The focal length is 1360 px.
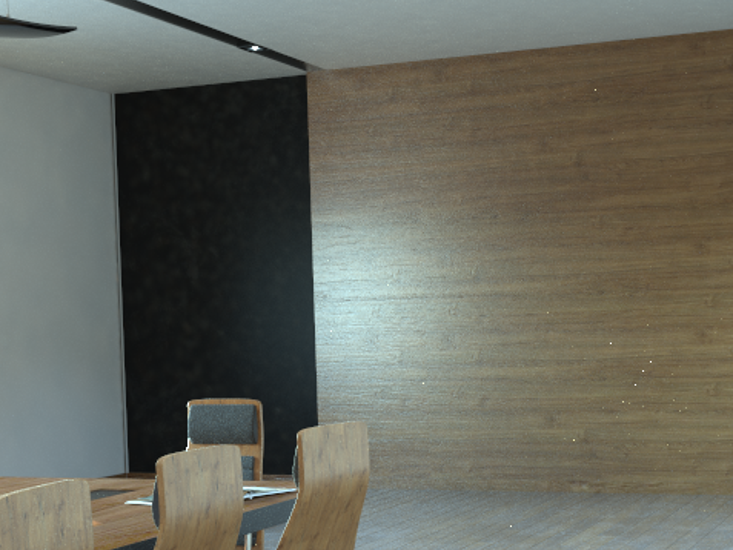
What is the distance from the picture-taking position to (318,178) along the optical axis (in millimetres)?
12276

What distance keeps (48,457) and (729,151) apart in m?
6.40

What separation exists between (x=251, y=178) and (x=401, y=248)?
1.68 meters

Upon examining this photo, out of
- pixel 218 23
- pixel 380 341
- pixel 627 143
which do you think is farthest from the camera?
pixel 380 341

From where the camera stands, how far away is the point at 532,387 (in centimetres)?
1140

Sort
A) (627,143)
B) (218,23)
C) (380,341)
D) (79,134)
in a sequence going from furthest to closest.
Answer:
(79,134) → (380,341) → (627,143) → (218,23)

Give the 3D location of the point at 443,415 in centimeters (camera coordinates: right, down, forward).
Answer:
(67, 122, 1173)

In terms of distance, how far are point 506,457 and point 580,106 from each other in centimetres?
300

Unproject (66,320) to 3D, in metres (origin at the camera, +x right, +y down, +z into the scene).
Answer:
(-2.69, 0.42, 12.50)

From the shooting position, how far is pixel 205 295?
506 inches

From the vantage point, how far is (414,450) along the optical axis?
11.8 metres

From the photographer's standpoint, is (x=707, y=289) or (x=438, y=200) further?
(x=438, y=200)

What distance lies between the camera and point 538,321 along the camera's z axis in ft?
37.4

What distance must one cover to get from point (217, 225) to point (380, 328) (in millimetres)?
1938

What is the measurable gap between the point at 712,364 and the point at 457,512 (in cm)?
241

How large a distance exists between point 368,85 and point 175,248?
2.46 meters

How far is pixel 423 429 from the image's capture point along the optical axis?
1180cm

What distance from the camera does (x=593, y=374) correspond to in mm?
11179

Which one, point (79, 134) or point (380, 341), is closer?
point (380, 341)

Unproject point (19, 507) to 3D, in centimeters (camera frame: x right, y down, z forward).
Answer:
(-71, 48, 284)

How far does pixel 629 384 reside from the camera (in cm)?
1105

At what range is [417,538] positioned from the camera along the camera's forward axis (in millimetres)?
9080

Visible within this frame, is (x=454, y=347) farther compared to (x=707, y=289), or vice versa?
(x=454, y=347)
